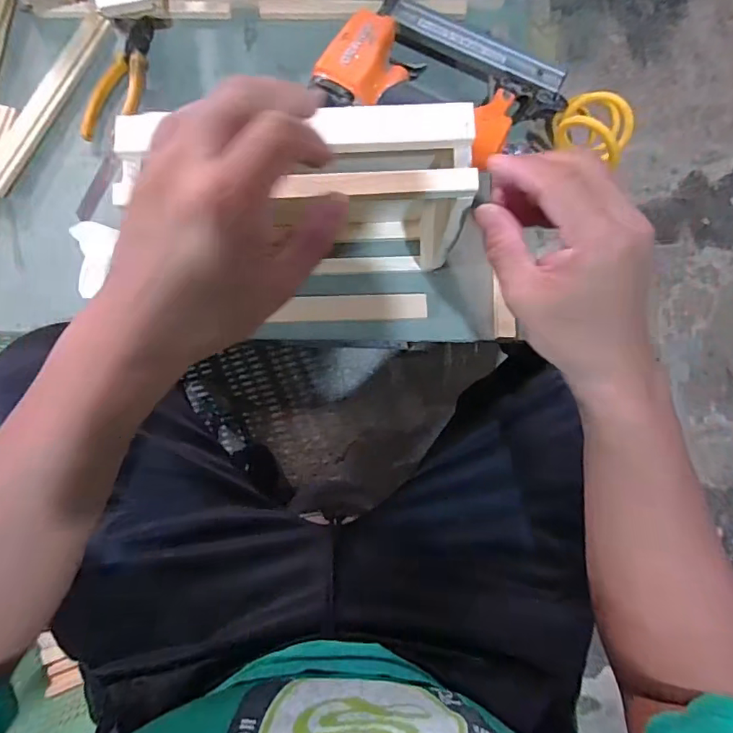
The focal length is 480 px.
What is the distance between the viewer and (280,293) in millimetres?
235

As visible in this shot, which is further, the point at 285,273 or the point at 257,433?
the point at 257,433

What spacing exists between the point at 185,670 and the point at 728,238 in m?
1.180

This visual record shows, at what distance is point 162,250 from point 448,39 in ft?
1.445

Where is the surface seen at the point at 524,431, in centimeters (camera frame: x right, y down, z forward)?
(15.4, 6.0, 49.1)

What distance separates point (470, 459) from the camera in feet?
1.685

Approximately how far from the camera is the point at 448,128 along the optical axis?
0.291 m

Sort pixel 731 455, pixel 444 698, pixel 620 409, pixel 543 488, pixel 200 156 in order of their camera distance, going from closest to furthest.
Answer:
pixel 200 156 → pixel 620 409 → pixel 444 698 → pixel 543 488 → pixel 731 455

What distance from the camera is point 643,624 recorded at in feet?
1.031

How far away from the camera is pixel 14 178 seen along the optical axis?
48.1 cm

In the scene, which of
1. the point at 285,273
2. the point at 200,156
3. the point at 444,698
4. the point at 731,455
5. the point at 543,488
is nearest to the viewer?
the point at 200,156

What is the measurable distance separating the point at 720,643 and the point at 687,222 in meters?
0.942

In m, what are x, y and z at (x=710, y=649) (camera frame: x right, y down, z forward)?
(0.199, 0.162, 0.306)

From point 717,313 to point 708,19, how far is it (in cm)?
66.7

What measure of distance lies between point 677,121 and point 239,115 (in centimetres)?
114.8

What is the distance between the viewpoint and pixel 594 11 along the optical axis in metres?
1.026

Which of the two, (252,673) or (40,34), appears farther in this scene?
(40,34)

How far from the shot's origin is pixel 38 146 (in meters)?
0.488

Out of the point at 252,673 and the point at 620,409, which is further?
the point at 252,673

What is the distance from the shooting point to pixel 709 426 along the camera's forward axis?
37.89 inches

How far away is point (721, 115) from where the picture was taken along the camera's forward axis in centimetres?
103.3

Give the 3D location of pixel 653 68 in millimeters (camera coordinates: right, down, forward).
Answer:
(627, -663, 1017)

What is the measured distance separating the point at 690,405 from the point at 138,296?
104.7cm
